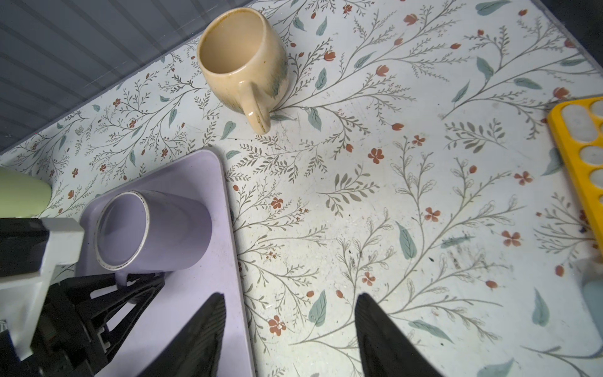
Report the distance the pale lilac ceramic mug lies ahead of the fingertips along the gripper's heading. Round it.
Answer:
about 0.11 m
How far does the pale lilac ceramic mug sit to either side of the jaws? Round it.
Answer:
left 0.13 m
